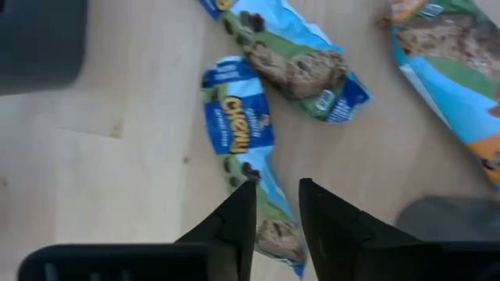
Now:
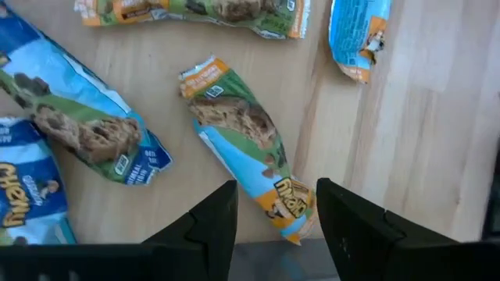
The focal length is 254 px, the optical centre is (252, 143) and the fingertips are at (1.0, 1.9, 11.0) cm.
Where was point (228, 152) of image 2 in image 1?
[439, 87]
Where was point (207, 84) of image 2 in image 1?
[420, 3]
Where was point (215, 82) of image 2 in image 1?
[428, 1]
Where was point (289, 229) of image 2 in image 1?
out of view
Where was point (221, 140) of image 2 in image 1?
[431, 72]
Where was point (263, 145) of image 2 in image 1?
[494, 75]
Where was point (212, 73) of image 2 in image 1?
out of view
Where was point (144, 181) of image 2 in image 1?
[346, 117]
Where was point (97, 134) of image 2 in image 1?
[301, 69]
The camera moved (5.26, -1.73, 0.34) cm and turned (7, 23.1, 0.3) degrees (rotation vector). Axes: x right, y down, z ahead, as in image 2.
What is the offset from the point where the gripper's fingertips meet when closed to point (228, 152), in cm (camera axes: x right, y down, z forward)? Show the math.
Same point in image 1: (439, 87)
Lens distortion: small
With the camera's turn undone = (439, 87) rotated by (-7, -23.1, -0.3) degrees = (310, 125)
Shift in x = 310 - 228 = 82 px
Pixels from centre = 310 - 252 = 58 px
Depth = (focal length * move right - pixels from centre * move ahead) / shift = (254 * 5.26 - 58 * 0.34) / 82 = (1336.04 - 19.72) / 82 = 1316.32 / 82 = 16.1 cm
Right of the camera = (x - centre x) * depth / focal length = (228 - 252) * 16.1 / 254 = -1.5 cm
Down from the camera = (y - centre y) * depth / focal length = (152 - 143) * 16.1 / 254 = 0.6 cm
Offset = (right, down, depth) - fingertips = (-1.5, 0.6, 16.1) - (1.0, 1.9, 11.0) = (-2.5, -1.3, 5.1) cm
If I closed now, would that point be between the fingertips? no
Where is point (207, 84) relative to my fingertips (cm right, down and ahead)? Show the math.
Same point in image 1: (420, 3)
Lens distortion: small
With the camera's turn undone = (420, 3) rotated by (-7, -23.1, -0.3) degrees = (293, 58)
Shift in x = 293 - 207 = 86 px
Pixels from centre = 293 - 252 = 41 px
Depth = (focal length * move right - pixels from centre * move ahead) / shift = (254 * 5.26 - 41 * 0.34) / 86 = (1336.04 - 13.94) / 86 = 1322.1 / 86 = 15.4 cm
Right of the camera = (x - centre x) * depth / focal length = (207 - 252) * 15.4 / 254 = -2.7 cm
Down from the camera = (y - centre y) * depth / focal length = (84 - 143) * 15.4 / 254 = -3.6 cm
Offset = (right, down, depth) - fingertips = (-2.7, -3.6, 15.4) - (1.0, 1.9, 11.0) = (-3.7, -5.5, 4.4) cm
If I closed now, would that point be between the fingertips? no
